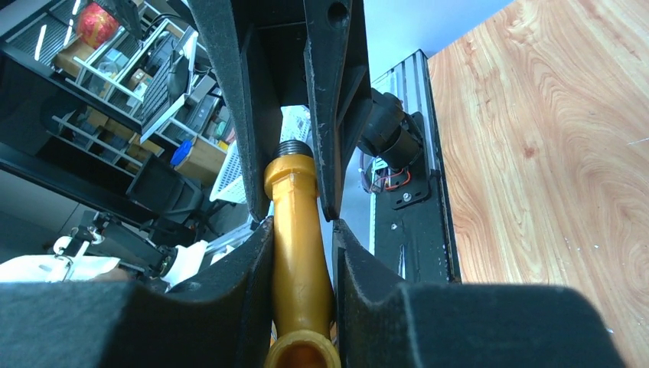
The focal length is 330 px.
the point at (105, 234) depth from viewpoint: 969 mm.
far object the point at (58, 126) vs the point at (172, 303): The point at (58, 126).
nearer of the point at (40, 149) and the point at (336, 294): The point at (336, 294).
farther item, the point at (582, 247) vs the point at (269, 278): The point at (582, 247).
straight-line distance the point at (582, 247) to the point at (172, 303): 402 mm.
